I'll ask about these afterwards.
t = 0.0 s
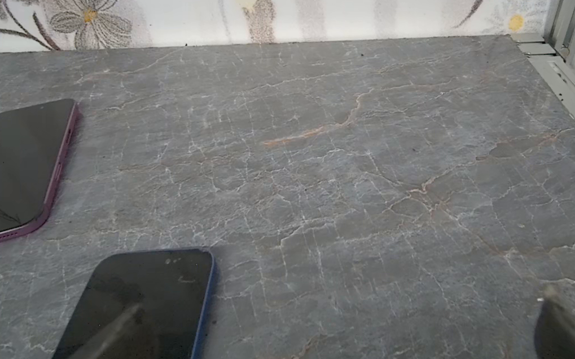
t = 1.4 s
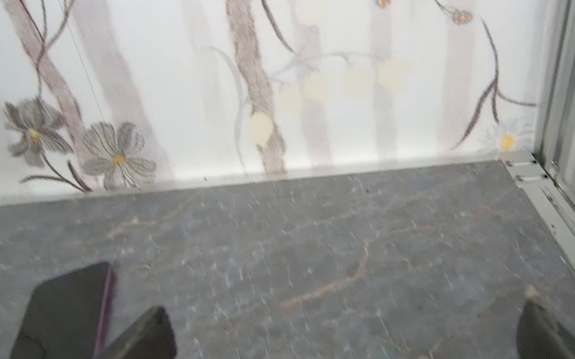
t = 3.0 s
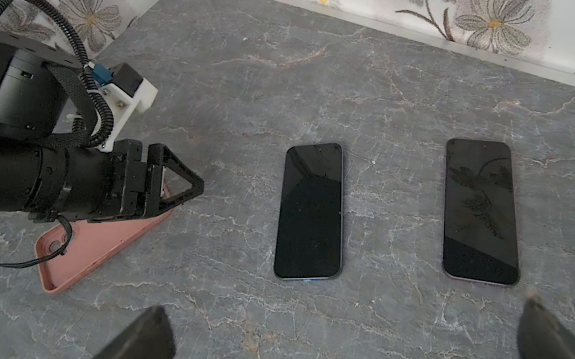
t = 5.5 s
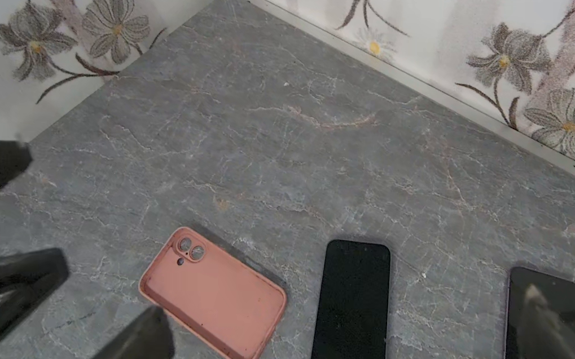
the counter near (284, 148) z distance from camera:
50 cm
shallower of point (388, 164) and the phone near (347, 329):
the phone near (347, 329)
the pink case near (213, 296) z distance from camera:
44 cm
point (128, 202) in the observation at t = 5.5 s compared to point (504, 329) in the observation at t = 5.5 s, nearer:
point (504, 329) in the observation at t = 5.5 s
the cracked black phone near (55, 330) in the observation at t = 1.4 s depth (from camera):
40 cm
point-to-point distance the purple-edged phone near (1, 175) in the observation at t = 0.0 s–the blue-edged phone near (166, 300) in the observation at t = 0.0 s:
19 cm
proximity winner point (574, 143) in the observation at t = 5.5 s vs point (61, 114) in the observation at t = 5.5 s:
point (574, 143) in the observation at t = 5.5 s
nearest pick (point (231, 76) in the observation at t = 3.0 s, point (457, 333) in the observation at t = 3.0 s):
point (457, 333) in the observation at t = 3.0 s
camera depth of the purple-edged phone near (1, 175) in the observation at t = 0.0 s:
32 cm
